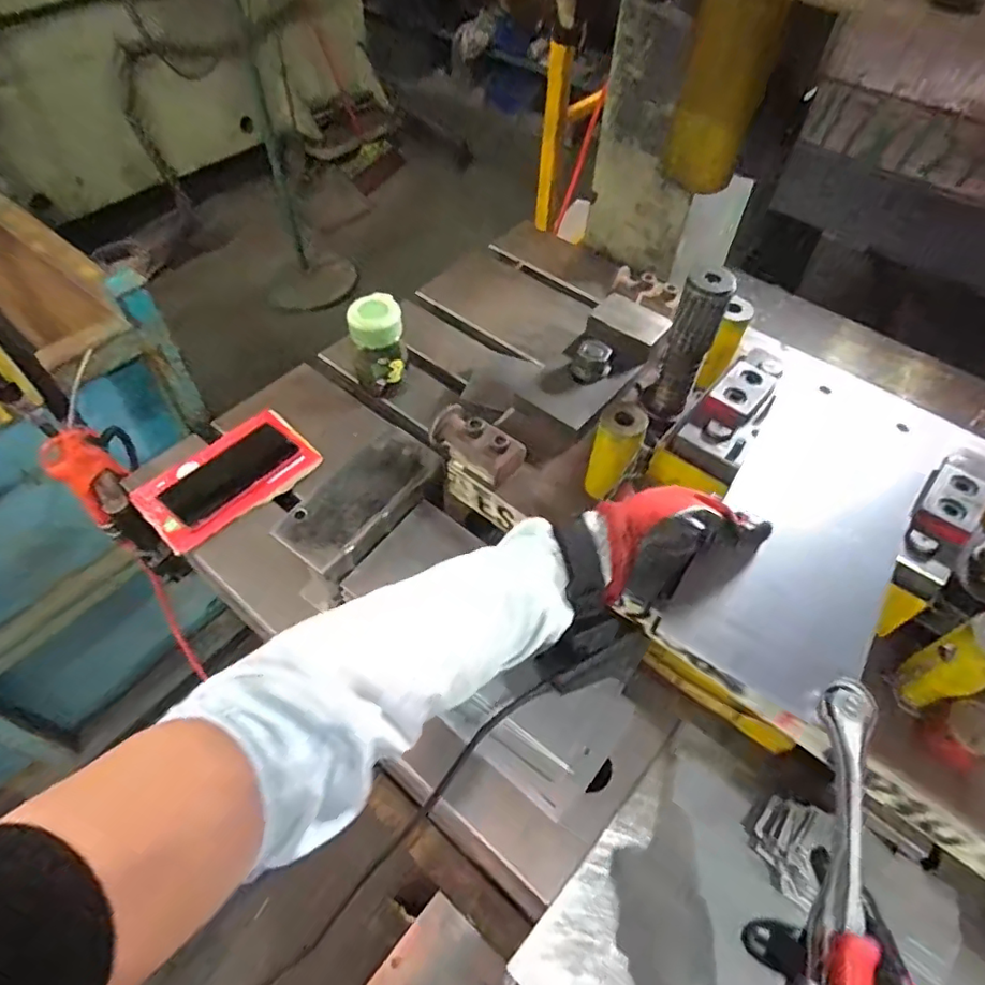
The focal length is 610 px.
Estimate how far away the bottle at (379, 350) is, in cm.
79.5
